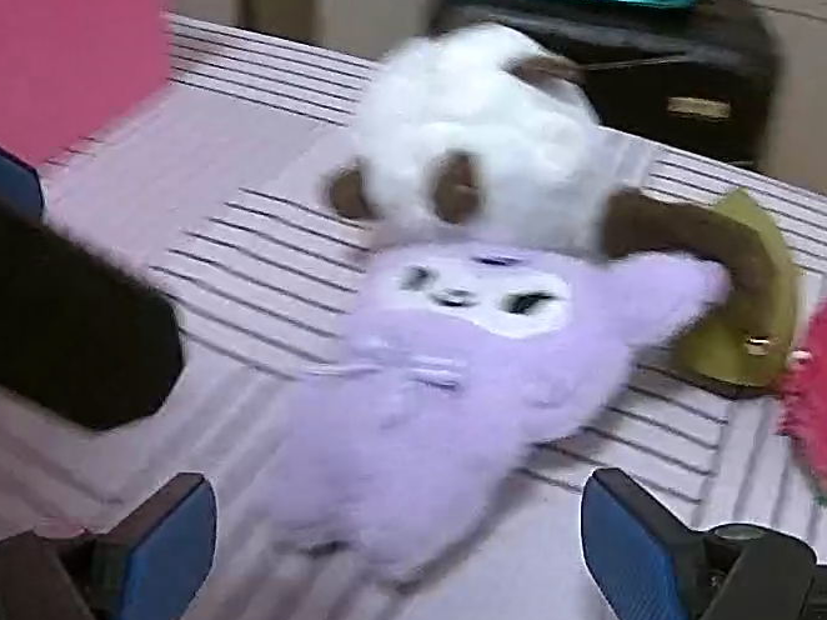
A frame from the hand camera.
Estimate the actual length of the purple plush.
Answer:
The estimate for the length of the purple plush is 0.095 m.
